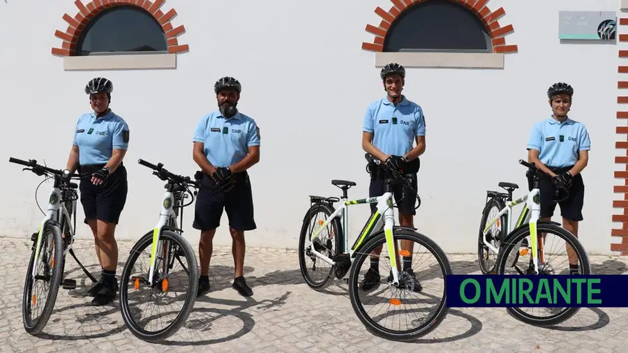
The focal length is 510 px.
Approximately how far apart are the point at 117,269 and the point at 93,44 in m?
3.22

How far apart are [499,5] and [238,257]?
13.9 feet

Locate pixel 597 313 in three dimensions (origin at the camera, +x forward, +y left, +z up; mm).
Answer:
(4129, -2288, -1106)

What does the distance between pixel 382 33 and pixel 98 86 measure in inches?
134

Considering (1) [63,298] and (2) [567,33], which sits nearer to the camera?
(1) [63,298]

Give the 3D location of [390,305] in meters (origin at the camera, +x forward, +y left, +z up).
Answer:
(3.91, -0.58, -0.98)

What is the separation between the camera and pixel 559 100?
458cm

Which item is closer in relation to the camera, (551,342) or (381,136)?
(551,342)

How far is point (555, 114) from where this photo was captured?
4.70 m

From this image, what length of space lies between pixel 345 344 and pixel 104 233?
7.28 ft

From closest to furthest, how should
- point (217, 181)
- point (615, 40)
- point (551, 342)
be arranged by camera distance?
point (551, 342), point (217, 181), point (615, 40)

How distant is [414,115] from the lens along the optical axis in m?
4.63

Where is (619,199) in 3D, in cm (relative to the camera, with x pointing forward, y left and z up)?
(609, -363, -27)

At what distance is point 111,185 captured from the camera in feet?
14.1

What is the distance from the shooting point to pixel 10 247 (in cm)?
649

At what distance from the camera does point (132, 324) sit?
11.8 feet

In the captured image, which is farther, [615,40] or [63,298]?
[615,40]

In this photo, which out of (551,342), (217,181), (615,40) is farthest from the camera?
(615,40)

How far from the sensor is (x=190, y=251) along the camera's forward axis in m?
3.53

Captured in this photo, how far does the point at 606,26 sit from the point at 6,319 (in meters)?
6.75

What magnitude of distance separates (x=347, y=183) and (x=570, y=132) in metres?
2.04

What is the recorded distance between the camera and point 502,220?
16.5ft

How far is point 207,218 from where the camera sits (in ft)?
14.7
